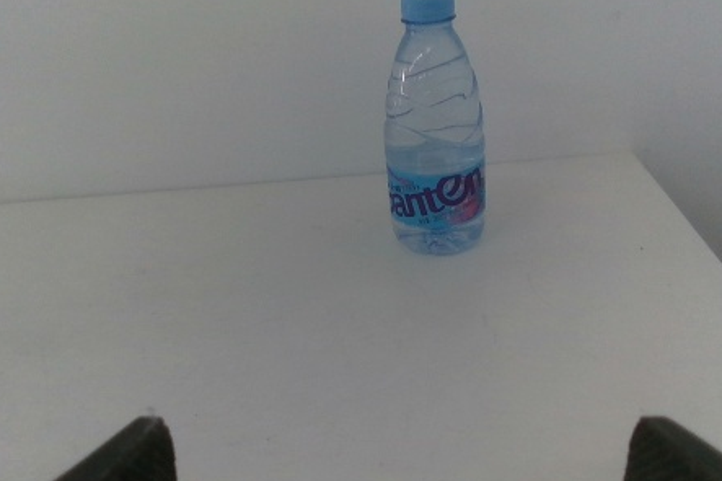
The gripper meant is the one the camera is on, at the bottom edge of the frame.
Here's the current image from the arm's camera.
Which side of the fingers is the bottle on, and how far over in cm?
Lining my fingers up with the bottle takes a sideways move of 3.7 centimeters to the right.
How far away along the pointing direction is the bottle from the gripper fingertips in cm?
To be level with the bottle, the gripper must still advance 35.3 centimeters.
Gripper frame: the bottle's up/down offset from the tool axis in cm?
To line the gripper up with the bottle in its own frame, it must move 0.9 centimeters up.
